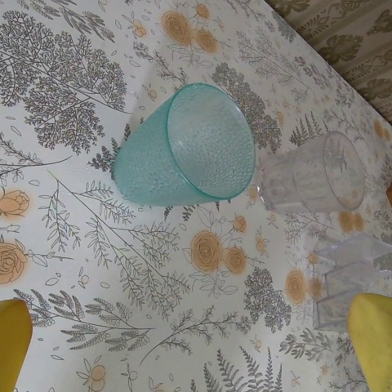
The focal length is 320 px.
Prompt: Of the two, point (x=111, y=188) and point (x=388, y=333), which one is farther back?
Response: point (x=111, y=188)

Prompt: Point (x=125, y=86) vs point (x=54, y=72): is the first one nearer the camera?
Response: nope

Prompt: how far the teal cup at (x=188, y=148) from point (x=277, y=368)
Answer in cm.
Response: I get 25.6 centimeters.

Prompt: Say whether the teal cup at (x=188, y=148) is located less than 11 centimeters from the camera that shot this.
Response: nope

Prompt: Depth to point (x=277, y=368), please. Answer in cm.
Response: Estimated at 34.4 centimeters.

